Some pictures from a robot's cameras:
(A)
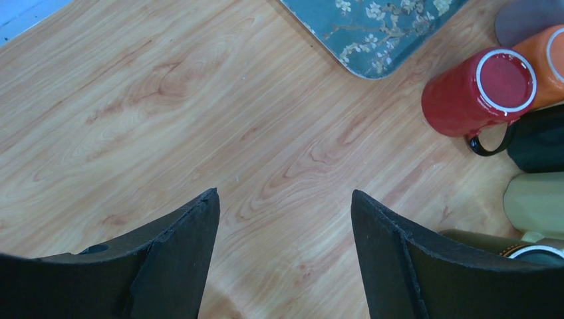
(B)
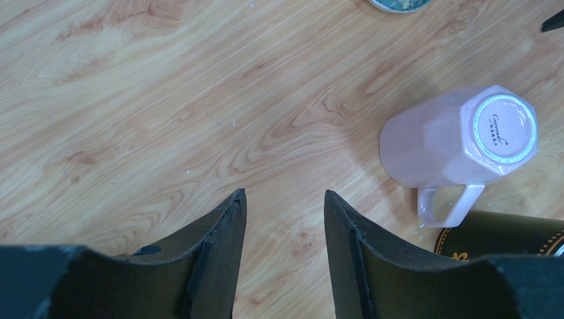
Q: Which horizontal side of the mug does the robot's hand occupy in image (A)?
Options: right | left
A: left
